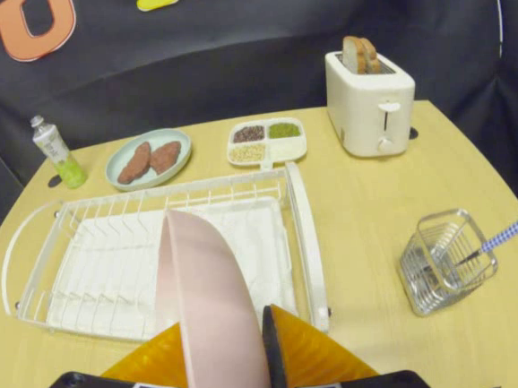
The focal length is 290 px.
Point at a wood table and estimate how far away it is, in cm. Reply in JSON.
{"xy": [378, 226], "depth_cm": 38.7}
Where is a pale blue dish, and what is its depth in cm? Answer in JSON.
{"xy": [148, 159], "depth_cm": 61.6}
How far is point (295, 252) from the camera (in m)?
0.381
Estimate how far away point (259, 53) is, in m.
0.647
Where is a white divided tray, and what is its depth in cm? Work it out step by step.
Pixel: (266, 141)
Edge pixels: (226, 148), (306, 140)
Apparent size = sqrt((306 - 226)^2 + (148 - 140)^2) = 80 px
Actual size ≈ 16.6 cm
Distance from the camera = focal length * actual size / apparent size = 290 * 16.6 / 80 = 60.2 cm
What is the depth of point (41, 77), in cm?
62.2
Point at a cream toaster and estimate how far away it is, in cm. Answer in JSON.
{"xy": [368, 102], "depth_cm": 41.2}
